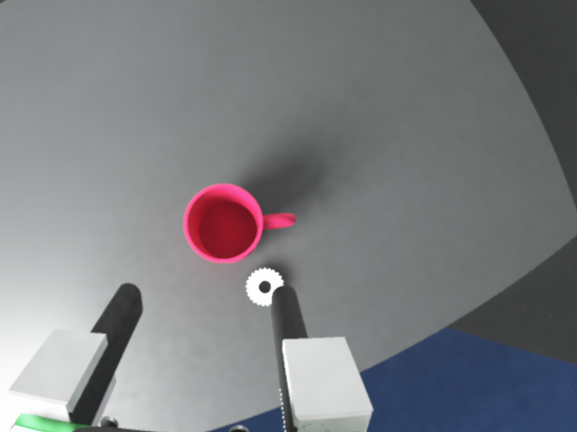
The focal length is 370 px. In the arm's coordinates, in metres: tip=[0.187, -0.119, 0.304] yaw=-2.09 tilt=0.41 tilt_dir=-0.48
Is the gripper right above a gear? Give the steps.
Gear: at (257, 279)
Spot straight below the gripper: (232, 279)
Gap right in the image ≈ 0.030 m
Gap up in the image ≈ 0.000 m
Image right, in the arm's axes = (cos(yaw), sin(yaw)) = (cos(-2.09), sin(-2.09)) = (-0.496, -0.868)
Image up, in the arm's axes = (-sin(yaw), cos(yaw)) = (0.868, -0.496)
Move = gap right × image right + gap up × image up = 0.030 × (-0.496, -0.868) + 0.000 × (0.868, -0.496) = (-0.015, -0.026) m
Goal = tip + move = (0.187, -0.119) + (-0.015, -0.026) = (0.172, -0.145) m
Distance to move = √((-0.015)² + (-0.026)²) = 0.030 m
Lined up (within 0.02 m)? 0.030 ≥ 0.02, so no
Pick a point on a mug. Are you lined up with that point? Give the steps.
Mug: at (228, 223)
Spot straight below the gripper: (232, 279)
Gap right in the image ≈ -0.004 m
Gap up in the image ≈ 0.064 m
Image right, in the arm's axes = (cos(yaw), sin(yaw)) = (cos(-2.09), sin(-2.09)) = (-0.496, -0.868)
Image up, in the arm's axes = (-sin(yaw), cos(yaw)) = (0.868, -0.496)
Move = gap right × image right + gap up × image up = -0.004 × (-0.496, -0.868) + 0.064 × (0.868, -0.496) = (0.058, -0.028) m
Goal = tip + move = (0.187, -0.119) + (0.058, -0.028) = (0.245, -0.147) m
Distance to move = √(0.058² + (-0.028)²) = 0.064 m
Lined up (within 0.02 m)? 0.064 ≥ 0.02, so no
